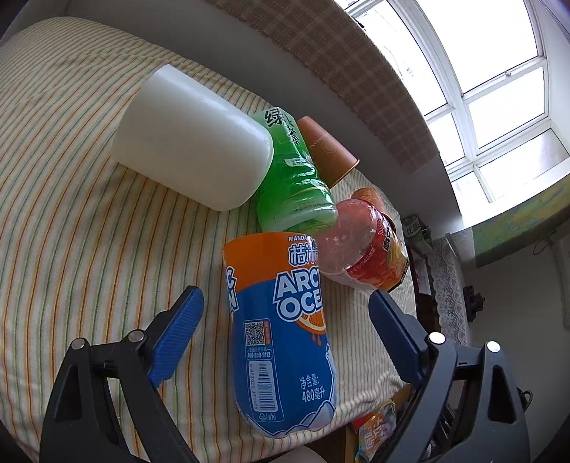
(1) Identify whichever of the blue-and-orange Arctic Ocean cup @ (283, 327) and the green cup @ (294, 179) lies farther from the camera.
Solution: the green cup
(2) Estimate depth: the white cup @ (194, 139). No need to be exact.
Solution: 11 centimeters
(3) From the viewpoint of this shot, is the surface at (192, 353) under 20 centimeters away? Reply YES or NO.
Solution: YES
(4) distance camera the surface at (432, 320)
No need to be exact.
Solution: 92 centimeters
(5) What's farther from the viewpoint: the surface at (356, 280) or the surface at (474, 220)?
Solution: the surface at (474, 220)
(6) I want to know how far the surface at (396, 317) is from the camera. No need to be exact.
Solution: 8 centimeters
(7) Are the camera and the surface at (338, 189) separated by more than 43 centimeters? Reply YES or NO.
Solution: NO
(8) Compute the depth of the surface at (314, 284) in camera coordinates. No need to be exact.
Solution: 13 centimeters
